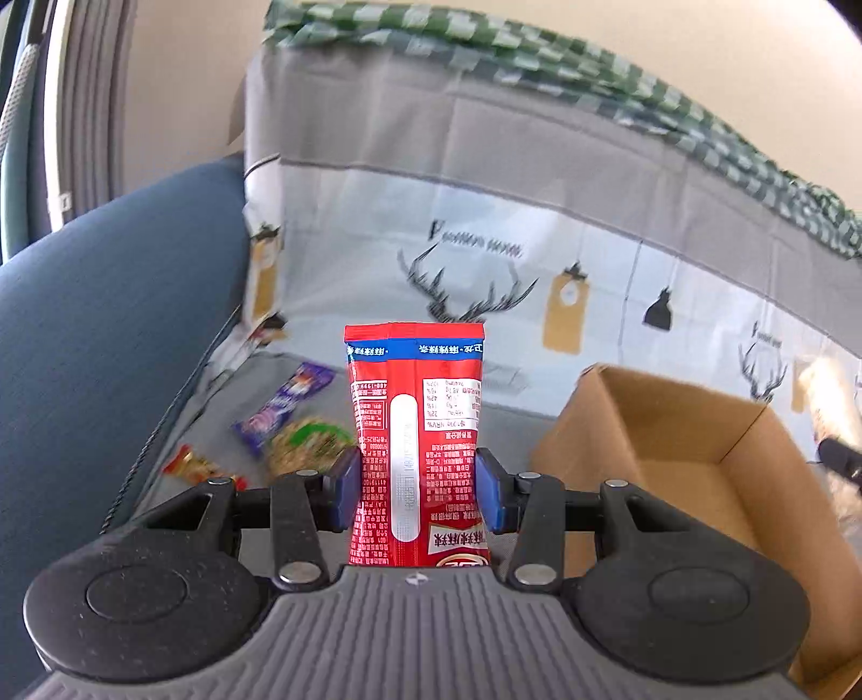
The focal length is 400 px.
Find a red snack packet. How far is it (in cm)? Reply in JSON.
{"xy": [415, 431], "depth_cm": 14.9}
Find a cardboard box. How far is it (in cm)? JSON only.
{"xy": [674, 431], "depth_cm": 35.8}
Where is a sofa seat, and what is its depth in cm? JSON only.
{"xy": [512, 436], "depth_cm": 40.8}
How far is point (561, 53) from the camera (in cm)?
40.3
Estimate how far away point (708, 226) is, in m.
0.51
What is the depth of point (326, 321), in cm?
49.5
